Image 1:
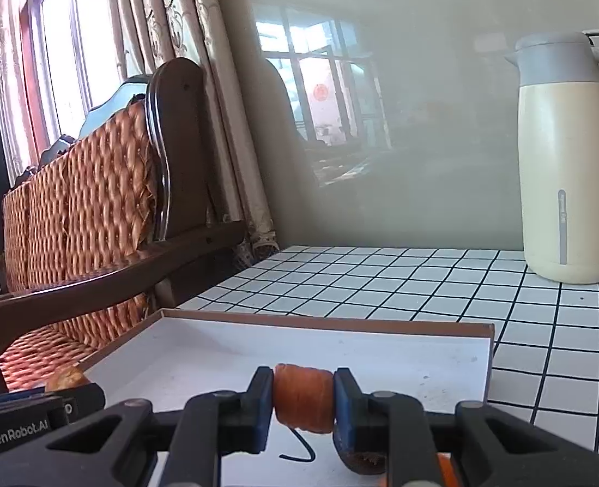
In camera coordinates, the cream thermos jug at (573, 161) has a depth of 34.0 cm.
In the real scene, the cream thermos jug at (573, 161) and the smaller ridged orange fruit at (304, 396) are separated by 37.7 cm, point to point.
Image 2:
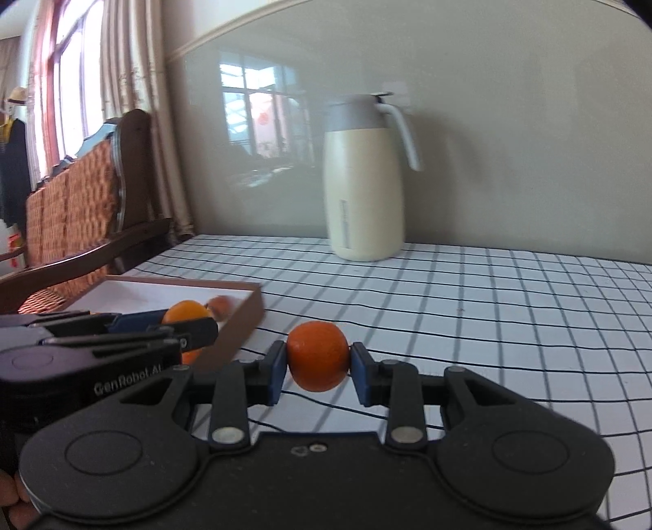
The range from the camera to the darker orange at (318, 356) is 12.7 cm.
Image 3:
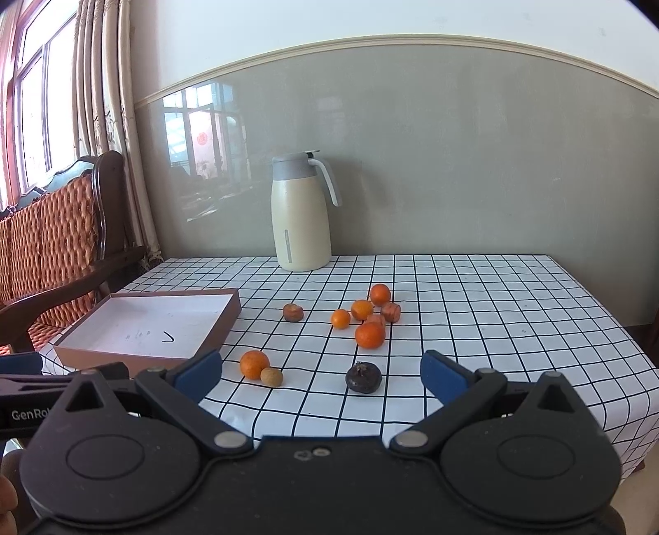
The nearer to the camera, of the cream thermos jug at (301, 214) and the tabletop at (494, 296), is the tabletop.
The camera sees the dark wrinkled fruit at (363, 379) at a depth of 34.5 cm.
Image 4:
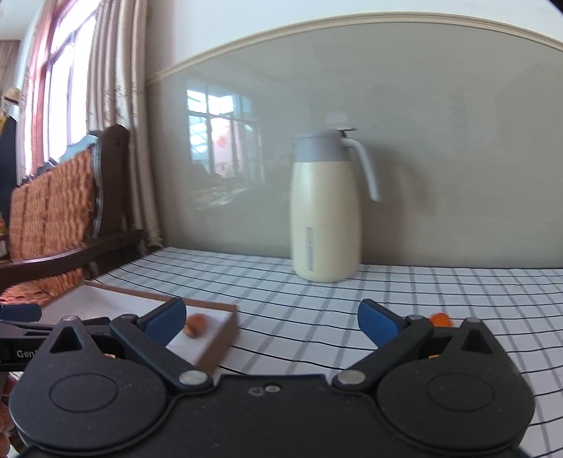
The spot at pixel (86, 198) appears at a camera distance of 64.7 cm.
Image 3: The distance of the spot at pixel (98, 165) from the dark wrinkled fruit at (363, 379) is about 96.0 cm.
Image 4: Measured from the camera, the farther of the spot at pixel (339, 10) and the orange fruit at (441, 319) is the spot at pixel (339, 10).
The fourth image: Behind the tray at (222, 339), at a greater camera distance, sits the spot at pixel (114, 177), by 40.3 cm.
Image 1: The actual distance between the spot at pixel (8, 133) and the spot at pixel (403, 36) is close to 193.2 cm.
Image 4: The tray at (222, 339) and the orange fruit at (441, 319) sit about 26.1 cm from each other.
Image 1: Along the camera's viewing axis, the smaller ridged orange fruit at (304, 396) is 11.8 cm out.
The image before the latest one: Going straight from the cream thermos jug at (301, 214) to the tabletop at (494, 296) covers 44.1 cm.
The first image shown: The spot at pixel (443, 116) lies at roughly 55.3 cm from the camera.
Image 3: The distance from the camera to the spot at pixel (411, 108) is 64.3 cm.
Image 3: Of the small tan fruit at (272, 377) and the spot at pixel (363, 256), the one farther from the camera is the spot at pixel (363, 256).
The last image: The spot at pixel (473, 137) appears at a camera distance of 43.3 cm.
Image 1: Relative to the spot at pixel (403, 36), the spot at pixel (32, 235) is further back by 70.3 cm.
